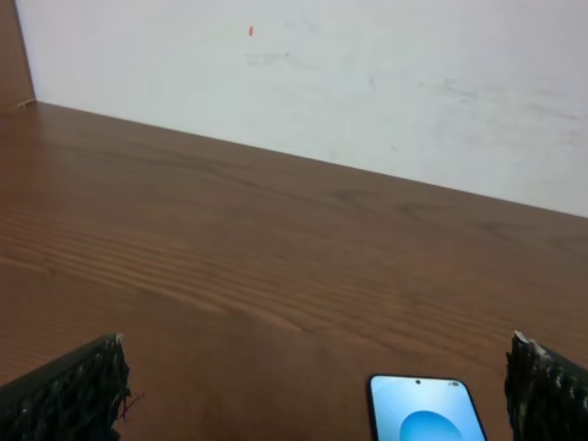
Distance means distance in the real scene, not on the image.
the spot at (72, 107) ↔ the spot at (559, 196) distance: 773 millimeters.
farthest of the spot at (344, 104) and the spot at (232, 260): The spot at (344, 104).
distance camera to the spot at (72, 107): 662 millimeters.
the spot at (344, 104) to the spot at (413, 135) straight line: 109 millimeters.
the spot at (386, 202) camera depth: 522 millimeters.
